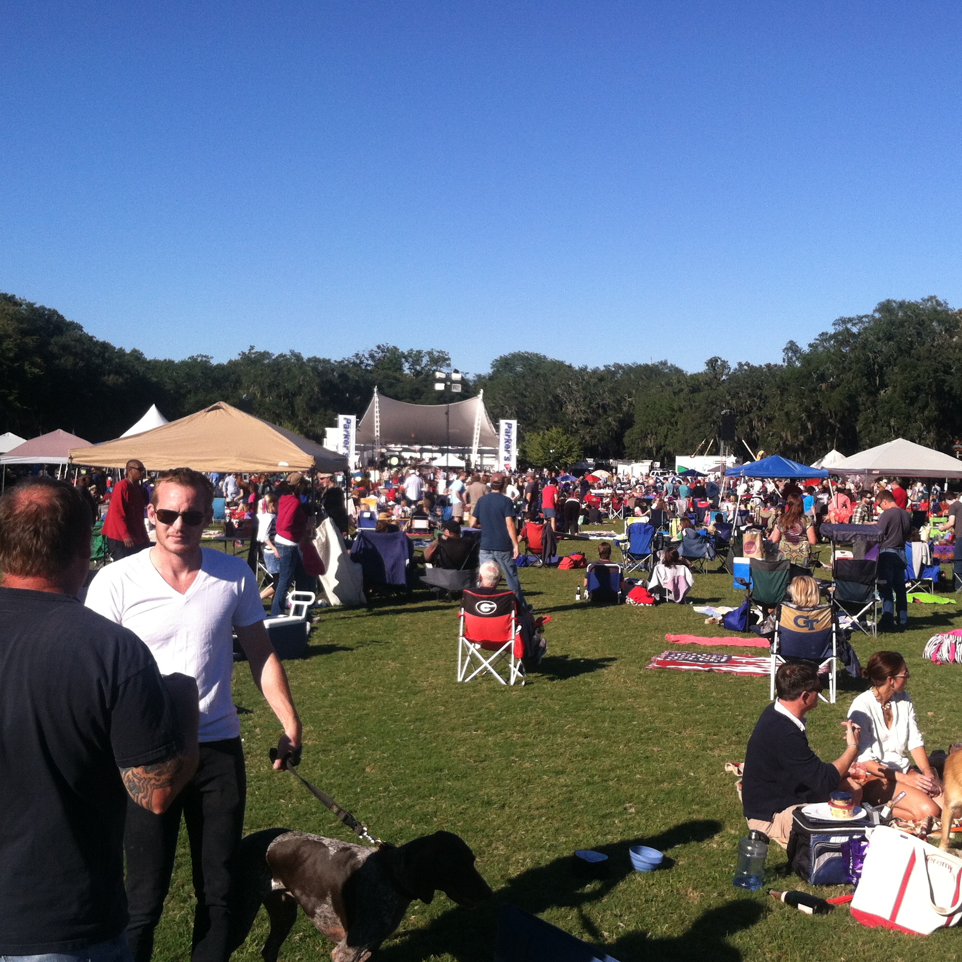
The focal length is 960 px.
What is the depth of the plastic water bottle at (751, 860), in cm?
466.0
